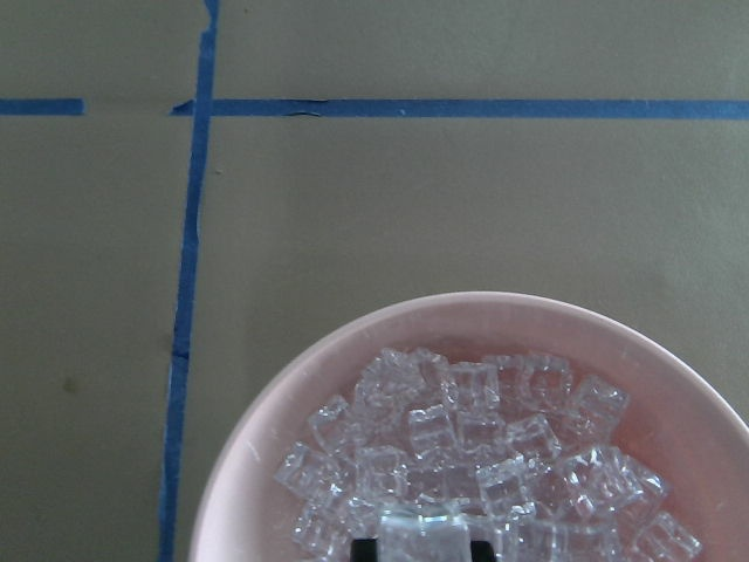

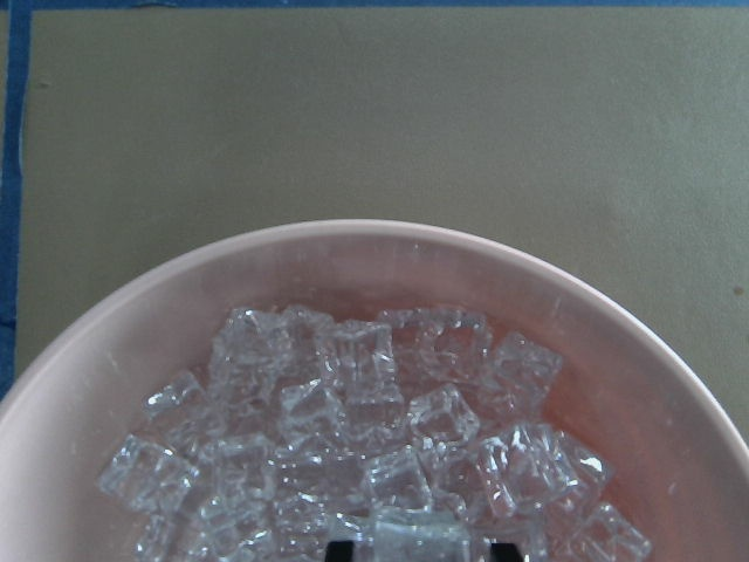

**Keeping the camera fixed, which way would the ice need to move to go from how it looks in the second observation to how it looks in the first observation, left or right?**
right

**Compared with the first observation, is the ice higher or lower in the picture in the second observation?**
lower

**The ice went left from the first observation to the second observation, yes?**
yes

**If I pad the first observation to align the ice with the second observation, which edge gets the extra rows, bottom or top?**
top

